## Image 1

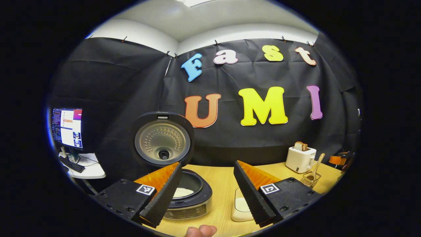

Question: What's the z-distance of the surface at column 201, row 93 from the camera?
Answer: Its depth is about 83.7 centimeters.

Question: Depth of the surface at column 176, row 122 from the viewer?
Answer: It's about 30.7 centimeters away.

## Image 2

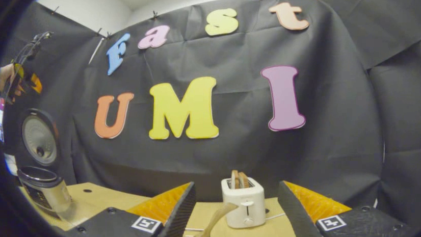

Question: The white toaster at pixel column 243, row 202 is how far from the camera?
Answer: About 40.4 centimeters from the camera.

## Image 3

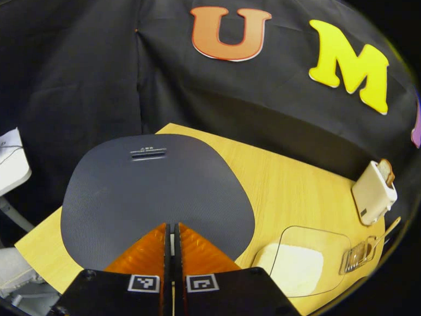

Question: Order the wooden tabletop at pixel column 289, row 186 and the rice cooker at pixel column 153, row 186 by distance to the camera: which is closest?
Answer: The rice cooker is nearer.

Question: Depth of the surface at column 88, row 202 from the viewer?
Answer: Close to 15.0 centimeters.

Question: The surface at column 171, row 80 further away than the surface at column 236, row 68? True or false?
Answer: True

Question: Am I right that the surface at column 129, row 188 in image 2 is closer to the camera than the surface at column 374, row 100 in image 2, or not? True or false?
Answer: False

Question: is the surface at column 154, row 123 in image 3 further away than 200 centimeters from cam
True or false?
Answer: False

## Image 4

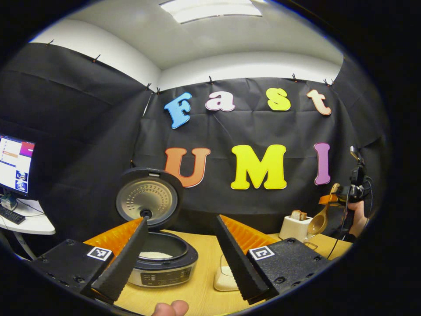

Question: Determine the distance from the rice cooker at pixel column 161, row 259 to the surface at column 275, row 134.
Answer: Close to 87.0 centimeters.

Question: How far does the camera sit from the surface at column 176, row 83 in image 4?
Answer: The surface at column 176, row 83 in image 4 sits about 156.8 centimeters away.

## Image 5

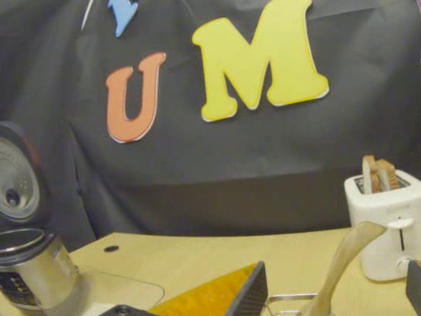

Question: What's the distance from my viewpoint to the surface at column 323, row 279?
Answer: The camera is 42.6 centimeters from the surface at column 323, row 279.

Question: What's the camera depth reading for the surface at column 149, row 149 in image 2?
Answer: It's roughly 78.3 centimeters from the lens.

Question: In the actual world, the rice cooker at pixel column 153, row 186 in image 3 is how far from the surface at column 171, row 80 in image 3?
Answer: Best guess: 61.9 centimeters.

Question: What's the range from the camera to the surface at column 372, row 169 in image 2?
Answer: Depth: 45.0 centimeters.

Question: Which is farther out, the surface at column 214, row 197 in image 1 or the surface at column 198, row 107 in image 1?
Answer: That's the surface at column 198, row 107 in image 1.

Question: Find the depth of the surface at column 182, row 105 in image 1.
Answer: The camera is 88.3 centimeters from the surface at column 182, row 105 in image 1.

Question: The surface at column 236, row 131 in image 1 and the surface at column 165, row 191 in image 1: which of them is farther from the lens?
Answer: That's the surface at column 236, row 131 in image 1.

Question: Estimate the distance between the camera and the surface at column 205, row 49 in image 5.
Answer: It's 77.7 centimeters away.

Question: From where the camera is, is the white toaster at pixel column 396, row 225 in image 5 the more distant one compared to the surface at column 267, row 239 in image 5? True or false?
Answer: False

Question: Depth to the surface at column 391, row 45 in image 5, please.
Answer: About 46.8 centimeters.

